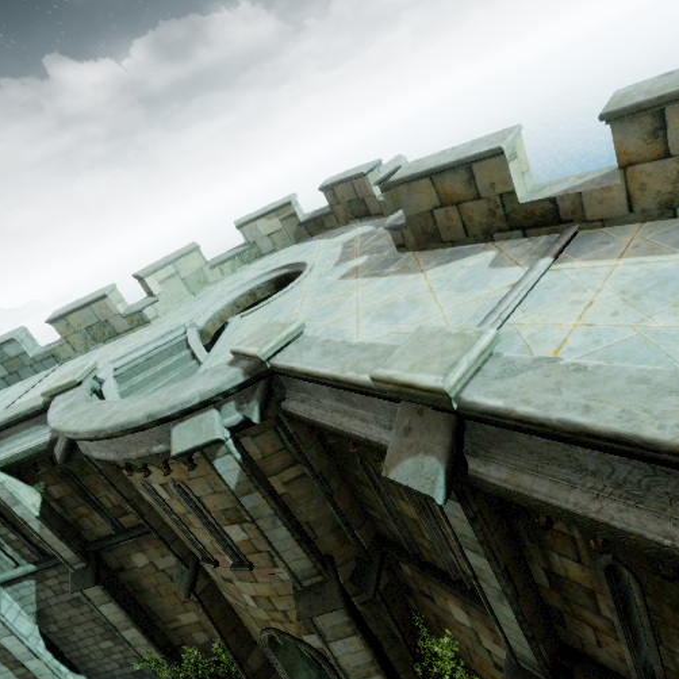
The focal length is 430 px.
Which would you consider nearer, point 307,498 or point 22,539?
point 307,498

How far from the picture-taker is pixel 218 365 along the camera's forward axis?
24.3 ft

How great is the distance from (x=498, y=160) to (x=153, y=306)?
1152 cm

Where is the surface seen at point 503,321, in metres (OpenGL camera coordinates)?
(1.85, 0.21, -4.75)

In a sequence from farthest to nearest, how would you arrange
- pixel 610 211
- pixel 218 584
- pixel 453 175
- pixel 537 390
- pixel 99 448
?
pixel 218 584, pixel 99 448, pixel 453 175, pixel 610 211, pixel 537 390

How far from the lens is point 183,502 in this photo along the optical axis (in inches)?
340

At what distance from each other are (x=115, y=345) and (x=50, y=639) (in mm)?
9848

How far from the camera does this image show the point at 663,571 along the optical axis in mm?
3474

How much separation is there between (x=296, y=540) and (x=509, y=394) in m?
6.09

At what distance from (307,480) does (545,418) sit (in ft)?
18.9

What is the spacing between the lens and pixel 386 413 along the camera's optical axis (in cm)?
520

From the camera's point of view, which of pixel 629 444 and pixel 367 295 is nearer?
pixel 629 444

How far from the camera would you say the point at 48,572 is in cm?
1380

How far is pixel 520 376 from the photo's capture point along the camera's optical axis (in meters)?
3.63

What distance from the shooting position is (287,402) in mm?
7104

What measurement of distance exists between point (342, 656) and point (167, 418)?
20.5ft

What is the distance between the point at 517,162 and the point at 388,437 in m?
4.44

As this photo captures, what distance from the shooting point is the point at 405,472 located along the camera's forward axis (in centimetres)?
427

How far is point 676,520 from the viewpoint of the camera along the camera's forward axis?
2922mm

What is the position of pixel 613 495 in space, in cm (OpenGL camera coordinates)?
(209, -119, -323)

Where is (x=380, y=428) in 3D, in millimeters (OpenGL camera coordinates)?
(516, -1079, -5341)

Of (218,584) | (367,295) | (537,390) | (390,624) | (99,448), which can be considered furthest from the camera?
(218,584)

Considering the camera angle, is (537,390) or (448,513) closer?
(537,390)
